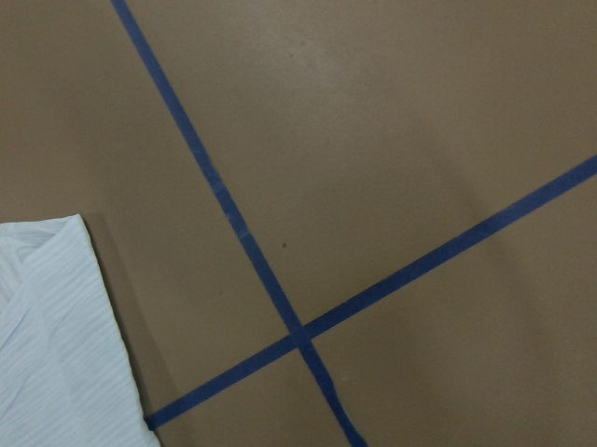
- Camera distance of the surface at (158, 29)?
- It's 0.322 metres away.
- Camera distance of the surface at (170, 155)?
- It's 0.312 metres away.
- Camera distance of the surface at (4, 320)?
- It's 0.326 metres away.
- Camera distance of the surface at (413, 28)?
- It's 0.285 metres away.
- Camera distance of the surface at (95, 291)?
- It's 0.302 metres away.
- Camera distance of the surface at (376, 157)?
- It's 0.283 metres away.
